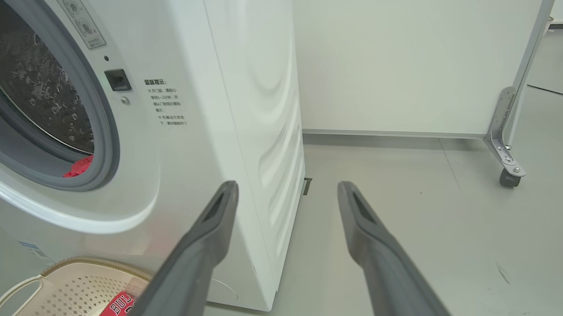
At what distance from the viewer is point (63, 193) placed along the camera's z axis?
403 millimetres

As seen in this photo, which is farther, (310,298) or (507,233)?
(507,233)

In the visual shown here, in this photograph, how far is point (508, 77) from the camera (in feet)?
2.371

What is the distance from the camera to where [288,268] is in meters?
0.580

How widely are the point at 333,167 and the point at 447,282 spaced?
479mm

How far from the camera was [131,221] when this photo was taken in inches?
15.23

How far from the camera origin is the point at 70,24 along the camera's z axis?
23.9 cm

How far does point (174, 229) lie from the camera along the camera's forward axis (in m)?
0.360

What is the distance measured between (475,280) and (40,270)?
3.560 ft

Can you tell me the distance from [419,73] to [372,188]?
363 millimetres

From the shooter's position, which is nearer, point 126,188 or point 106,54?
point 106,54

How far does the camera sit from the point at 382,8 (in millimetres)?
703

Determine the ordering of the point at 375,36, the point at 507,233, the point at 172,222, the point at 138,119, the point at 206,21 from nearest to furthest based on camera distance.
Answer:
the point at 206,21, the point at 138,119, the point at 172,222, the point at 507,233, the point at 375,36

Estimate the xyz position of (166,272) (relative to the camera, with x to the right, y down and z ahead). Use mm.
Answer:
(-31, 31, 65)

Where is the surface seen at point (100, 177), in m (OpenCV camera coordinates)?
(-0.260, 0.027, 0.352)

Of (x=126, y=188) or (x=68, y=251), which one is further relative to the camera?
(x=68, y=251)

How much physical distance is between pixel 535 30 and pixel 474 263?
1.995ft

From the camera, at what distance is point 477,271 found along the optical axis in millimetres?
522

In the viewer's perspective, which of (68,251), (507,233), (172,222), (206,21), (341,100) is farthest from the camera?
(341,100)

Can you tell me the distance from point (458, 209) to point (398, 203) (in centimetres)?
15.1

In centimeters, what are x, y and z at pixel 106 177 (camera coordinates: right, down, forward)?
(-25.2, 2.8, 35.3)

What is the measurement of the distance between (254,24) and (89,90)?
22.1 cm

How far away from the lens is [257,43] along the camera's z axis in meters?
0.378
